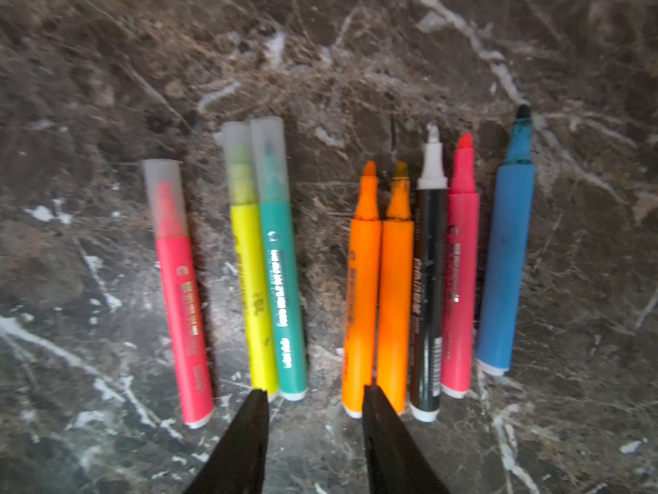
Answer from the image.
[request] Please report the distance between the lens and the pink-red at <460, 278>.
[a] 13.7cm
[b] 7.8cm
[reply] [a]
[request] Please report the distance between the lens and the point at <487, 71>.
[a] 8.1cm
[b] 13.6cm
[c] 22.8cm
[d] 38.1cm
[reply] [b]
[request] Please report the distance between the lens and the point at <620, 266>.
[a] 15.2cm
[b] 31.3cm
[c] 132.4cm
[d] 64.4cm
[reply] [a]
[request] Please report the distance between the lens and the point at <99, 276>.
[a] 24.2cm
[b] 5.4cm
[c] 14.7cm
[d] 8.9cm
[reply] [c]
